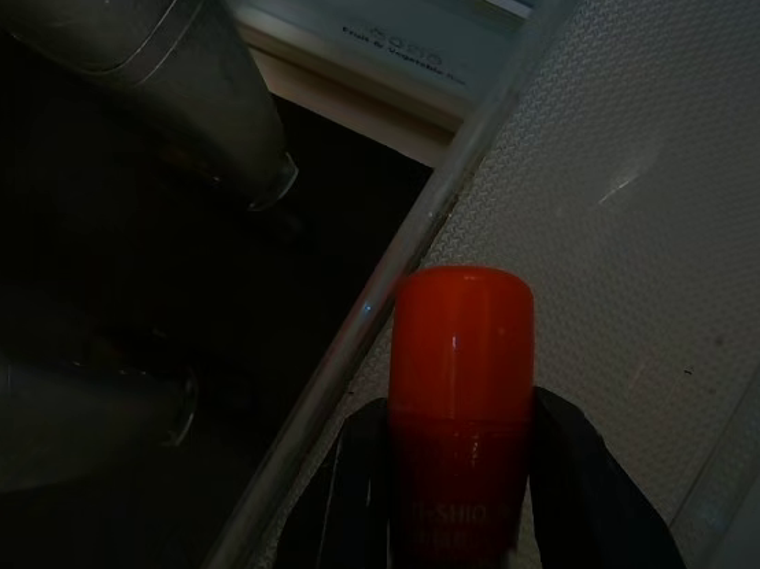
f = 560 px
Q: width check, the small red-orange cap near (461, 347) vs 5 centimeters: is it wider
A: no
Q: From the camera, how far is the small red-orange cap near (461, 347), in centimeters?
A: 9.0 centimeters
